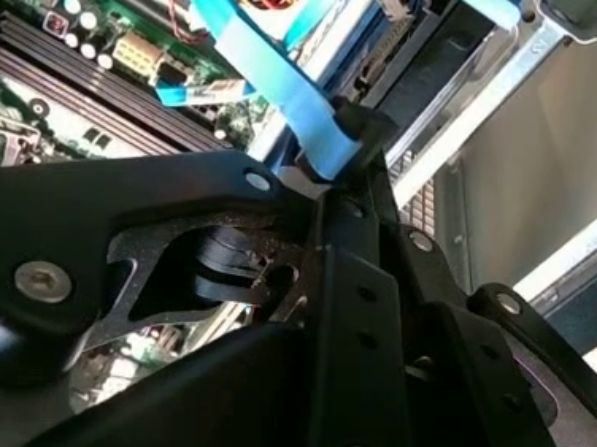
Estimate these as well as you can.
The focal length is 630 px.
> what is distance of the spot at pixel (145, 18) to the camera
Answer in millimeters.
305
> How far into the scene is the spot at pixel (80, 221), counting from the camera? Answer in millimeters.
86
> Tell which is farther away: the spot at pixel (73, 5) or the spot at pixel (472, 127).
spot at pixel (73, 5)
